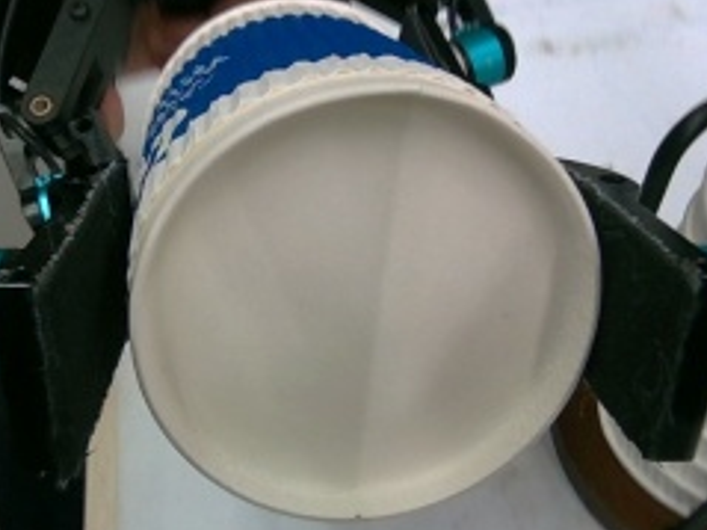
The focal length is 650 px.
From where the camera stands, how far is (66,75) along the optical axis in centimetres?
14.3

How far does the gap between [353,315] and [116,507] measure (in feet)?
0.63

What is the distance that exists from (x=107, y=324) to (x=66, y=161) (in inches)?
2.71

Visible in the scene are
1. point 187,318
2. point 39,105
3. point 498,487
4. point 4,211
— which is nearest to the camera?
point 187,318

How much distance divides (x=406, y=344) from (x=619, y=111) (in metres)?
0.35

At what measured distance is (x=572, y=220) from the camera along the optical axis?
8.8 centimetres

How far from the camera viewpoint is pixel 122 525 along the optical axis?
0.757 feet

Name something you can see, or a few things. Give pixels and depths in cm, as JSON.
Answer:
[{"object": "cup", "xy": [359, 285], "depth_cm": 8.5}]

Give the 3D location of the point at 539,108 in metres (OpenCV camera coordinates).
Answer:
(0.109, -0.093, 0.391)

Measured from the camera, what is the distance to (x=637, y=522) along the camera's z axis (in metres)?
0.22

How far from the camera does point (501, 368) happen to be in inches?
3.69

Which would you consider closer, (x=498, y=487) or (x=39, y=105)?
(x=39, y=105)

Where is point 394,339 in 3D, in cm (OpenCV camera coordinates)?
(0.5, 1.0, 8.9)

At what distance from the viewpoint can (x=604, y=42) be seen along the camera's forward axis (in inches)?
17.29

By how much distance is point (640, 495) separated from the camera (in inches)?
9.00

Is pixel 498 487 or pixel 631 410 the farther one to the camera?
pixel 498 487

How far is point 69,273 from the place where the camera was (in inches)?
3.11
